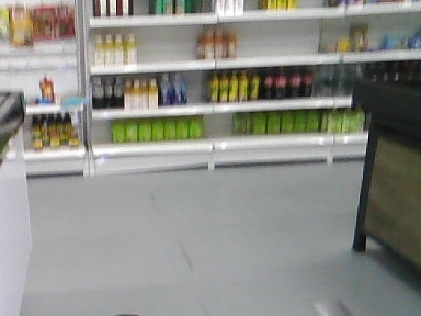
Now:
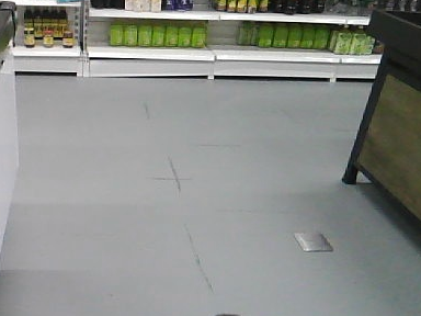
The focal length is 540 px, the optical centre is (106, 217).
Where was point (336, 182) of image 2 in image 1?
[346, 252]
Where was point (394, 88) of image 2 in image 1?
[387, 150]
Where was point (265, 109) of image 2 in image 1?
[267, 189]
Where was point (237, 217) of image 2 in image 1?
[251, 287]
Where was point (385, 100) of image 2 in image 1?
[380, 163]
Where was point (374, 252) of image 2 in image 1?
[394, 312]
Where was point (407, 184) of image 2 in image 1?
[416, 242]
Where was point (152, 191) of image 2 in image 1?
[164, 268]
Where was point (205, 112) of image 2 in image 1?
[209, 196]
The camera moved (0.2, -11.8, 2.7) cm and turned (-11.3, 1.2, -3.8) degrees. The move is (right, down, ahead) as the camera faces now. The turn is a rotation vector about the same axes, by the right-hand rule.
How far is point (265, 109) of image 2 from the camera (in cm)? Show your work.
Match in image 1: (267, 189)
Lens distortion: small
Without the rotation = (267, 189) rotated by (11.3, -1.2, 3.8) degrees = (264, 91)
Shift in y = 91 - 109 = -18 px
Pixels from centre = 91 - 217 = -126 px
Depth = (focal length * move down - pixels from centre * move ahead) / shift = (540 * (-11.8) - (-126) * 2.7) / (-18) = (-6372 - (-340.2)) / (-18) = -6031.8 / (-18) = 335.1 cm
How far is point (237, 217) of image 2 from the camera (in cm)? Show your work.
Match in image 1: (251, 287)
Lens distortion: small
Without the rotation = (251, 287) rotated by (11.3, -1.2, 3.8) degrees = (236, 189)
Shift in y = 189 - 217 = -28 px
Pixels from centre = 189 - 217 = -28 px
Depth = (focal length * move down - pixels from centre * move ahead) / shift = (540 * (-11.8) - (-28) * 2.7) / (-28) = (-6372 - (-75.6)) / (-28) = -6296.4 / (-28) = 224.9 cm
